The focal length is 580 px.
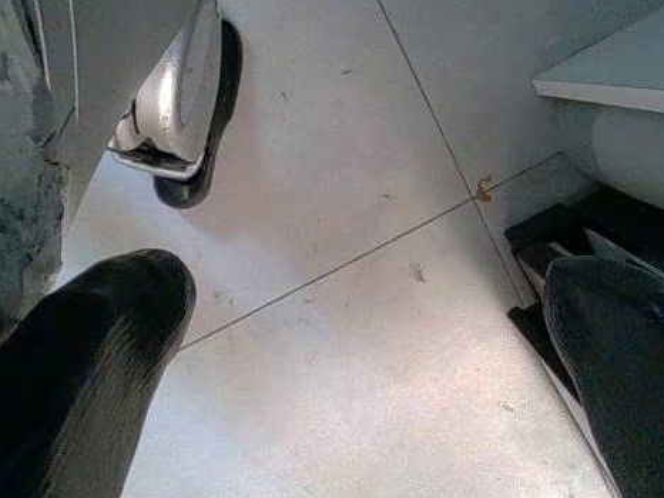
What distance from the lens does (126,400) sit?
75mm

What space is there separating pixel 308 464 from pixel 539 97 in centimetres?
49.9

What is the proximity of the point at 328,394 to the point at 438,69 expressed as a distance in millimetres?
385

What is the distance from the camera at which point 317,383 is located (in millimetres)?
676

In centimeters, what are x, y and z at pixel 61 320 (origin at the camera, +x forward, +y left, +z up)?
(6.8, 3.2, -0.8)

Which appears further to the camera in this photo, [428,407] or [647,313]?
[428,407]

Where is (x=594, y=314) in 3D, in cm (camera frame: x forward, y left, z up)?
(8.6, -3.9, -1.0)

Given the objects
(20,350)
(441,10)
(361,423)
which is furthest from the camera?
(361,423)

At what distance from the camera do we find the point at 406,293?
65.1 centimetres

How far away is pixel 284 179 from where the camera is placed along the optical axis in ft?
1.979

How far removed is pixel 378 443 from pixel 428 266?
0.230m

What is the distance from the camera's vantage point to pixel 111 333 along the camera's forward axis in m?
0.070

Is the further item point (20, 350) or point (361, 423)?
point (361, 423)

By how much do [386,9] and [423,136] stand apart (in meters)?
0.136

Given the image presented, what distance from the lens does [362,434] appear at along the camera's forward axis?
70.4 cm

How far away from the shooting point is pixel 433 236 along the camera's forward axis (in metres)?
0.634

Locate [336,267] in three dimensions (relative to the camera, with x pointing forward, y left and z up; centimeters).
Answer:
(63.7, -0.5, -2.0)

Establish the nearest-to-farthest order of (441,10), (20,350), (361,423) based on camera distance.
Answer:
(20,350) → (441,10) → (361,423)

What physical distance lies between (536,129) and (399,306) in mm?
245

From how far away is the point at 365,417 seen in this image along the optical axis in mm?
697

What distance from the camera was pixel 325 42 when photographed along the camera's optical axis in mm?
574

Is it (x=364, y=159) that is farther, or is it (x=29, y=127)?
(x=364, y=159)

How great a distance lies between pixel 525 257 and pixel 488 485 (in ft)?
1.078
